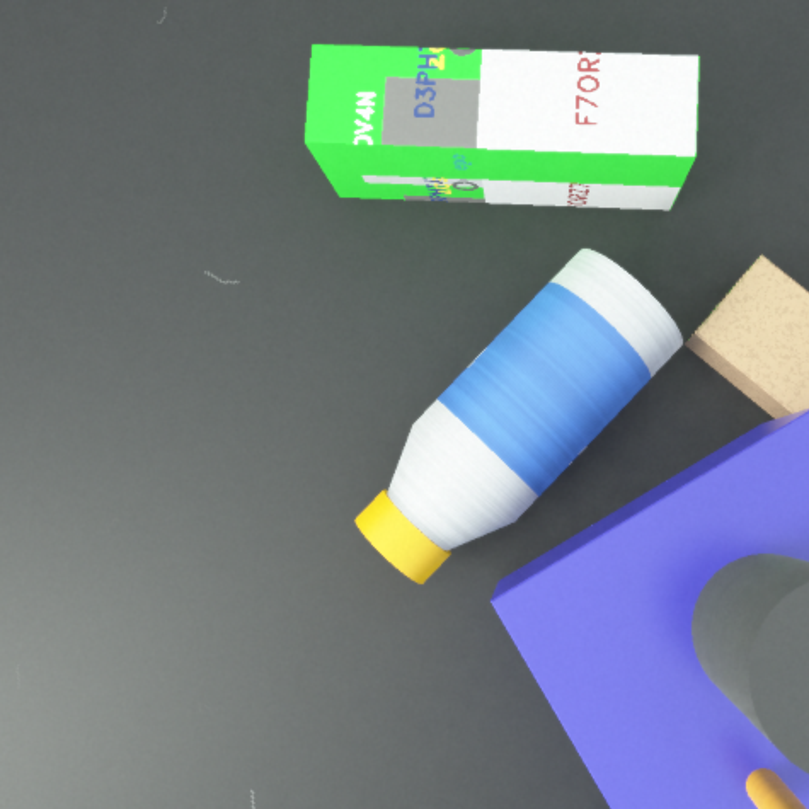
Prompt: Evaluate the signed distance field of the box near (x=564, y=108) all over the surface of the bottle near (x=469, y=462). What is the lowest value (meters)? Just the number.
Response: 0.02

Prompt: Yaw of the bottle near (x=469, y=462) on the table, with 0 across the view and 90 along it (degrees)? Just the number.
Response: 46

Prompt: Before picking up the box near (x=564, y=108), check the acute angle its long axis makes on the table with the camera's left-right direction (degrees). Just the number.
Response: 4

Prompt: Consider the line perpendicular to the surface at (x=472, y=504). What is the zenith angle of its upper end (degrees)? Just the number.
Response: 37

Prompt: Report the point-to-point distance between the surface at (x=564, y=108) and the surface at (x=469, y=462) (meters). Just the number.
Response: 0.11

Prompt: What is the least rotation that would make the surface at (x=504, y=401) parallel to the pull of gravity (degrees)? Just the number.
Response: 79

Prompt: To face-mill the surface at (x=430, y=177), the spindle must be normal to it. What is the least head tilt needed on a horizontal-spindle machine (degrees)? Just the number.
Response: 0

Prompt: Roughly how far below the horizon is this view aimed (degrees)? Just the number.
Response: 80

